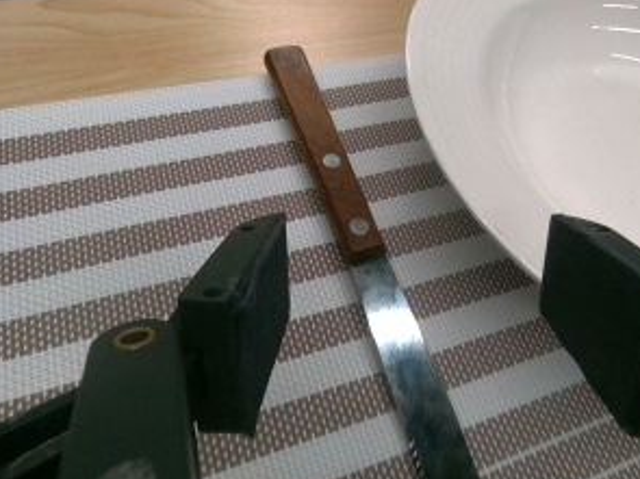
| the brown wooden handle at column 328, row 163 distance from viewpoint (metres) | 0.16 |
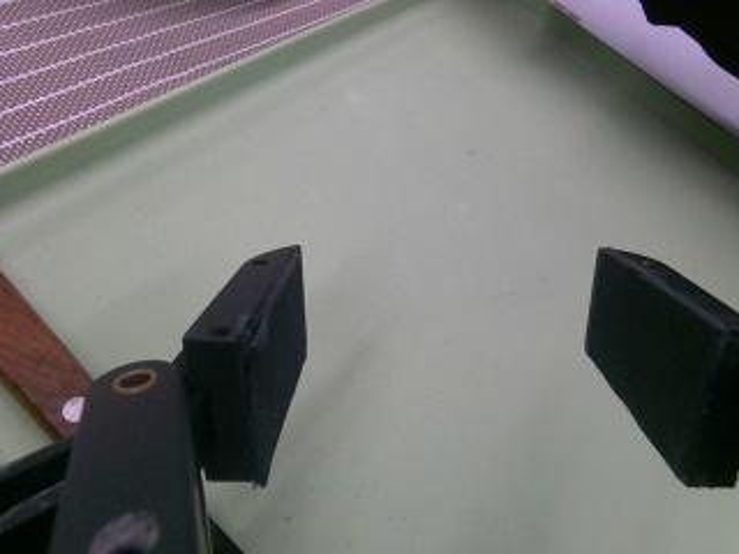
| the brown handle at column 5, row 331 distance from viewpoint (metres) | 0.13 |
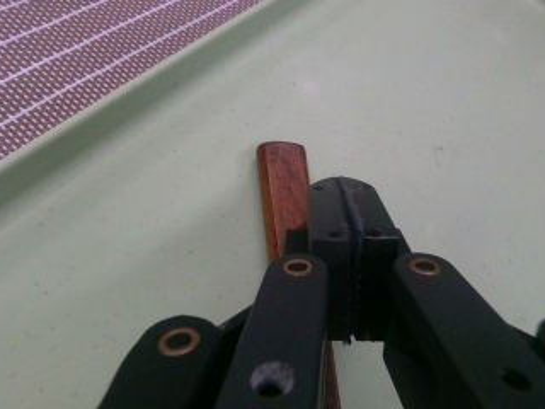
| the spot at pixel column 276, row 338 distance from viewpoint (metres) | 0.06 |
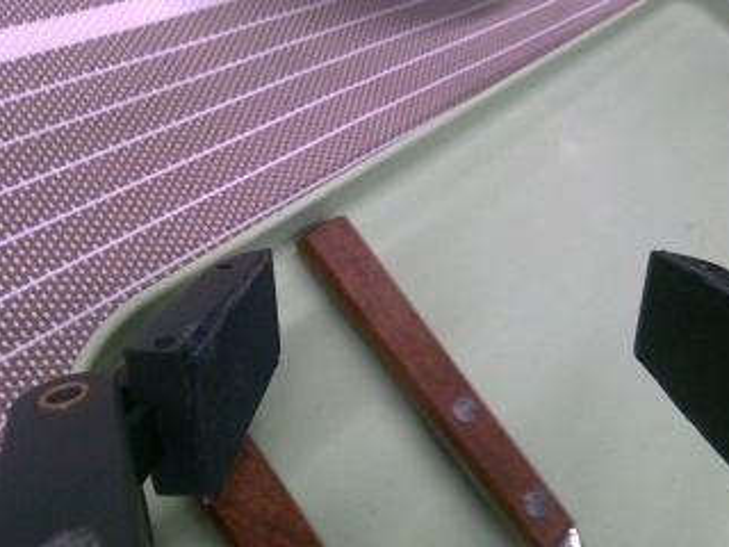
| the knife handle at column 258, row 504 distance from viewpoint (metres) | 0.10 |
